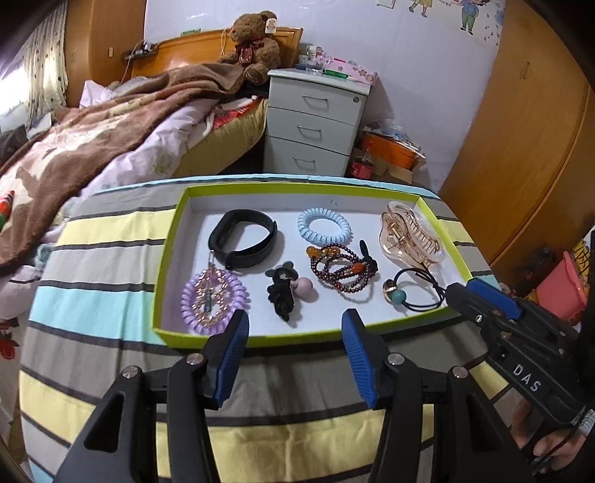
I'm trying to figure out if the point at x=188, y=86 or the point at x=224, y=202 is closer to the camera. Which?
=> The point at x=224, y=202.
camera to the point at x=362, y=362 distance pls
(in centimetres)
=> ~8.1 centimeters.
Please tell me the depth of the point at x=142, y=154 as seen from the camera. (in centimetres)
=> ~40.5 centimeters.
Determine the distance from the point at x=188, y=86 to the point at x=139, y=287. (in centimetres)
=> ~87.9 centimeters.
